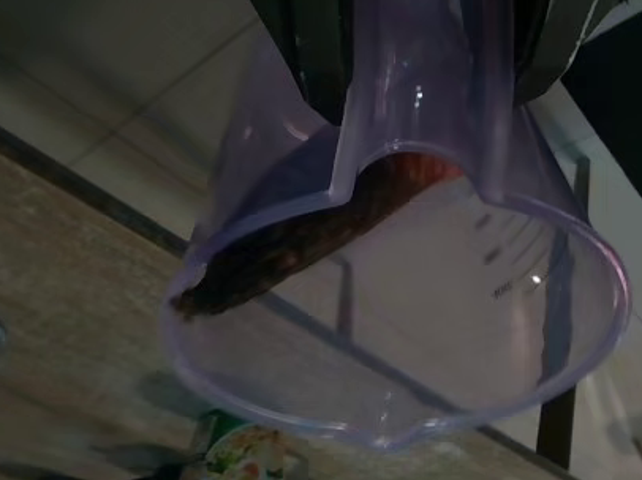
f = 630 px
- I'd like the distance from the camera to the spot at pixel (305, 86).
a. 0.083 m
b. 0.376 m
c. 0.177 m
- a
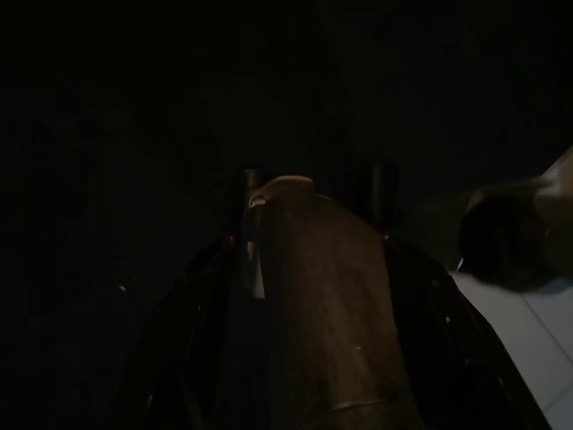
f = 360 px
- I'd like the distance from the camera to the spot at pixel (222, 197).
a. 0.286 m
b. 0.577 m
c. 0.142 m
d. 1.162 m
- b
